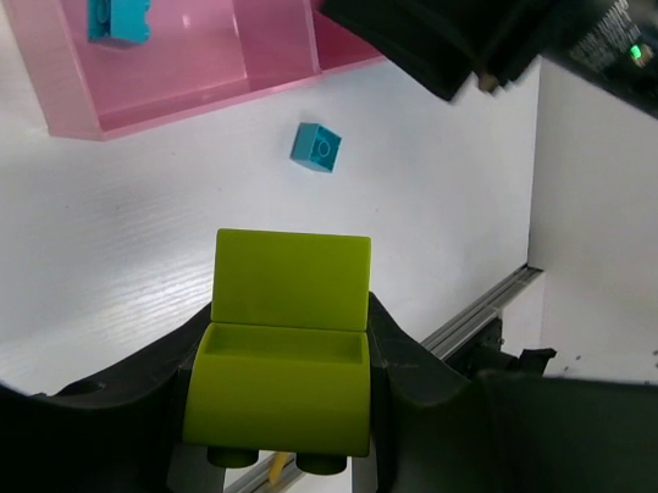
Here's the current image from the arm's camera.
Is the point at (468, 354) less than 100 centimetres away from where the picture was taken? Yes.
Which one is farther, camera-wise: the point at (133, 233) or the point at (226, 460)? The point at (133, 233) is the more distant one.
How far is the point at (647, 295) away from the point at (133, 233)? ~82.2 centimetres
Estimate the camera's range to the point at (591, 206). The depth is 81.8 centimetres.
